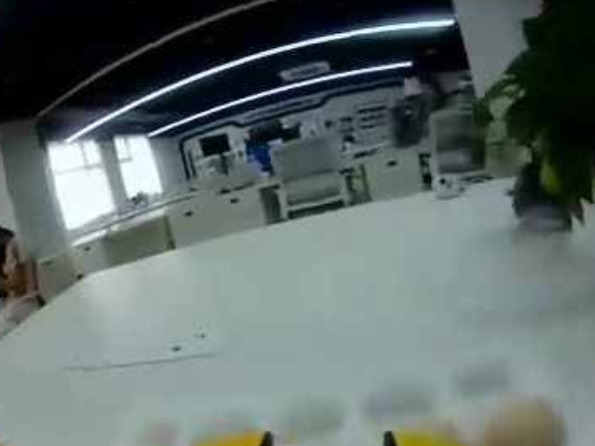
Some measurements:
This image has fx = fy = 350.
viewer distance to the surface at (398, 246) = 51.2 centimeters.
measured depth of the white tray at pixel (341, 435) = 19.0 centimeters.
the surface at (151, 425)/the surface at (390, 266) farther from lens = The surface at (390, 266).
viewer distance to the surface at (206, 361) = 32.8 centimeters.
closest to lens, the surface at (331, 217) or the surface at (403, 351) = The surface at (403, 351).
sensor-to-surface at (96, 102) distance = 439.2 centimeters.
